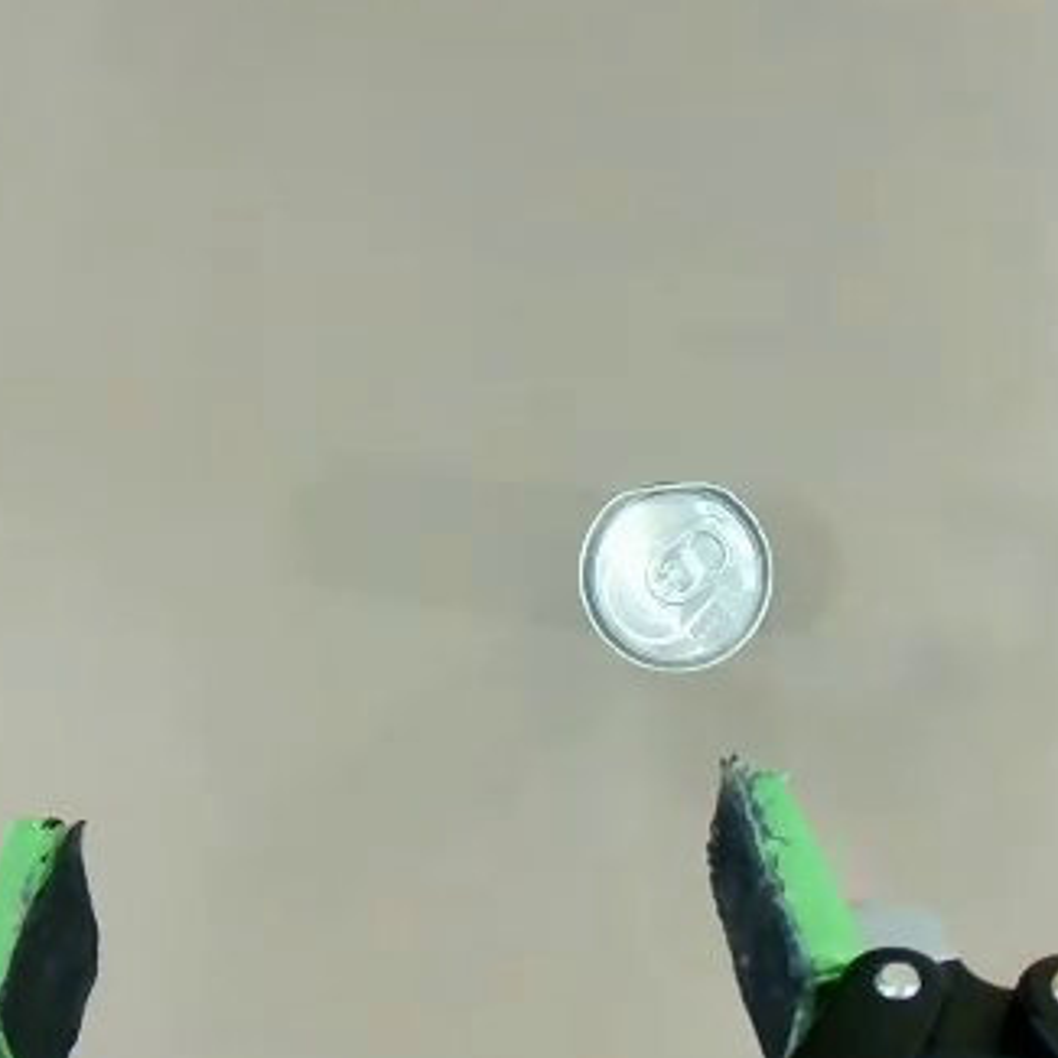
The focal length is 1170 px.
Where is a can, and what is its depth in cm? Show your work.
Position in the image: (675, 561)
Opposite edges: (581, 576), (769, 576)
Span in pixels = 769 - 581 = 188 px
True span ~ 5.2 cm
Depth = focal length * true span / span in pixels = 1170 * 5.2 / 188 = 32.4 cm
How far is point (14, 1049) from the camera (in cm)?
9.9
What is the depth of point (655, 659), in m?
0.31
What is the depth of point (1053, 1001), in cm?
8.6
